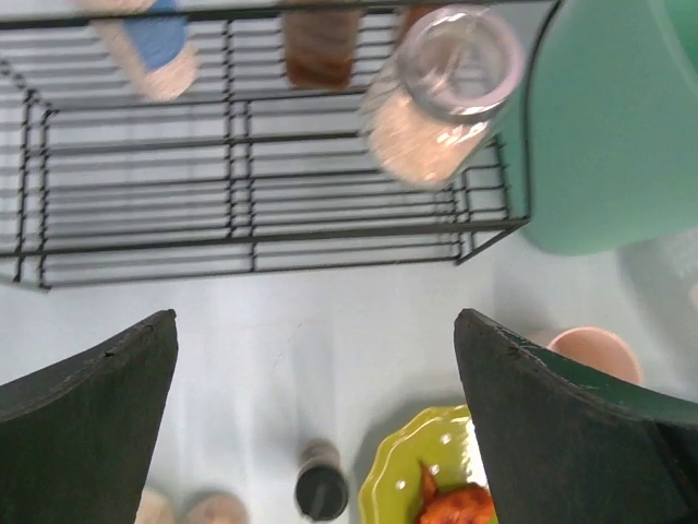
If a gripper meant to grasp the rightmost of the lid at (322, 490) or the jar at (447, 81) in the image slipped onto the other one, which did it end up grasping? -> the lid
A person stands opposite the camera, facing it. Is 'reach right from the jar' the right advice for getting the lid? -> yes
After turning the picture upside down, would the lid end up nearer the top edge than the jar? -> yes
